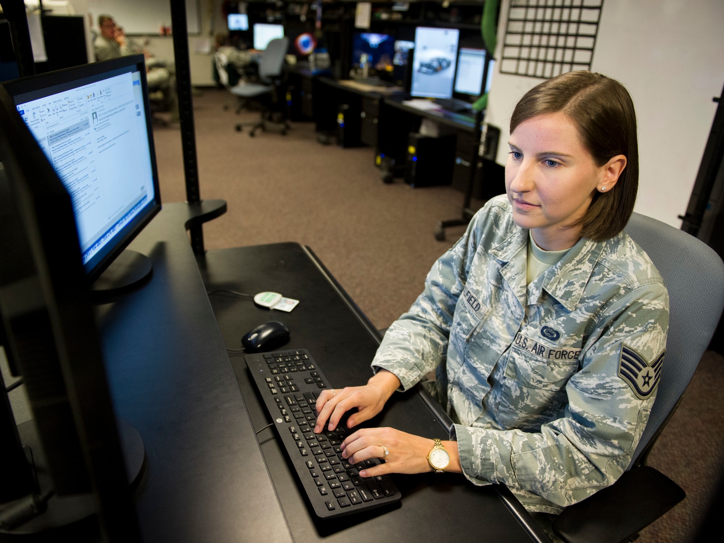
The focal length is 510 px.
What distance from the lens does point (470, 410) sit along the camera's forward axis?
1002 mm

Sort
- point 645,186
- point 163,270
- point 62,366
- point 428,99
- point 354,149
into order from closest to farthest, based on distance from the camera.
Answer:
point 62,366 → point 163,270 → point 645,186 → point 428,99 → point 354,149

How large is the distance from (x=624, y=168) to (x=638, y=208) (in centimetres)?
143

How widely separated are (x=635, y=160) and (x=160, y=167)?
14.6 ft

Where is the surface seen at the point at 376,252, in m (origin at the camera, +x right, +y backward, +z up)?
(0.09, -3.09, 0.12)

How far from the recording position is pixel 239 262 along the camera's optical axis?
136 centimetres

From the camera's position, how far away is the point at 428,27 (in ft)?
13.0

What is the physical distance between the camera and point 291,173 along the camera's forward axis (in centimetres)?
455

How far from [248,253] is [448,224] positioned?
208 centimetres

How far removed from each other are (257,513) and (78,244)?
42cm

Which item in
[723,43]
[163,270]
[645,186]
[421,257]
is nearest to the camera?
[163,270]

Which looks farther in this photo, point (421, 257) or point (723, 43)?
point (421, 257)

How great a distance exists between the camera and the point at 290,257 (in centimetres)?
141

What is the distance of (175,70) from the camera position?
4.21 ft

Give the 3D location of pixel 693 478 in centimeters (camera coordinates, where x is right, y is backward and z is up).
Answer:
(107, -164, -66)

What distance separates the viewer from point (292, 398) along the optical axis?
851mm

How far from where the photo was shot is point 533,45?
246 centimetres

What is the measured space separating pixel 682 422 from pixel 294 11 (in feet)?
22.8

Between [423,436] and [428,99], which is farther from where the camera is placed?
[428,99]

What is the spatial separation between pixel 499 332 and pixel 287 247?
0.74 metres

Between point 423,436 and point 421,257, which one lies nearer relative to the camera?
point 423,436

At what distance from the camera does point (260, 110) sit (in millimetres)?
7170

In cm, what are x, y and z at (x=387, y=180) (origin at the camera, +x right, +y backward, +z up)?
(22, -433, 77)
